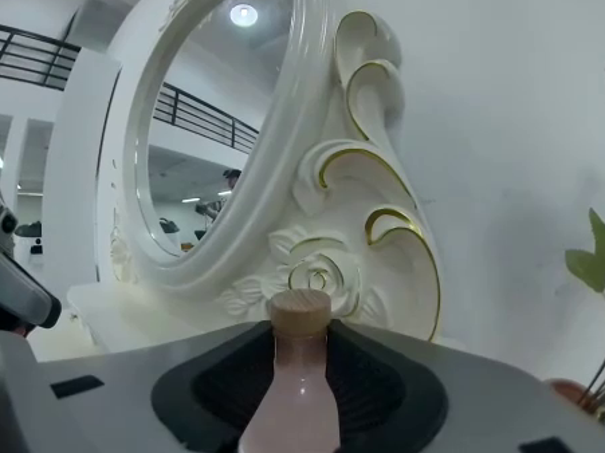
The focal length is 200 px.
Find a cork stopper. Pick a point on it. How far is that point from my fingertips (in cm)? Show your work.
Where the fingertips would meet: pixel (285, 320), depth ≈ 10.7 cm
Cork stopper: pixel (301, 311), depth ≈ 9.4 cm
Ahead = object depth - fingertip depth = 9.4 - 10.7 = -1.3 cm
Right of the fingertips ≈ 0.8 cm
Down from the fingertips ≈ -1.1 cm
Straight-line distance = √(ahead² + right² + down²) = √((-1.3)² + 0.8² + (-1.1)²) = 1.9 cm
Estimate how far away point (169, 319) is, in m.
0.27
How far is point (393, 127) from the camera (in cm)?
15.6
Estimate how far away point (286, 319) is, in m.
0.10
